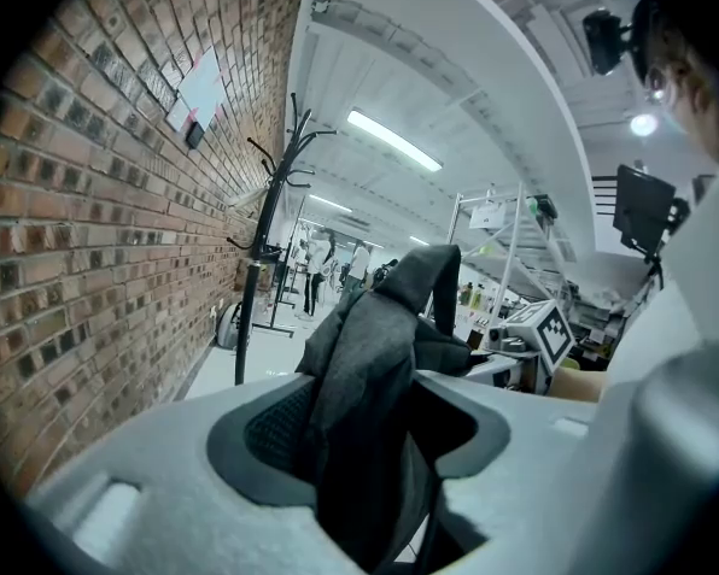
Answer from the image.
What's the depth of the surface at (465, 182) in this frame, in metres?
Somewhere near 2.399 metres.
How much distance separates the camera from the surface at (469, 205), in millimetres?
It's about 1396 millimetres away.
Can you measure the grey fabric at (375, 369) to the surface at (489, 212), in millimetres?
Best guess: 1639 millimetres.
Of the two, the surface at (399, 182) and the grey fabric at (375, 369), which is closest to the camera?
the grey fabric at (375, 369)
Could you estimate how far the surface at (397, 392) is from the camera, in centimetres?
That's 8.0 centimetres.
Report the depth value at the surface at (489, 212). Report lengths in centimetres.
It's roughly 119.9 centimetres from the lens.
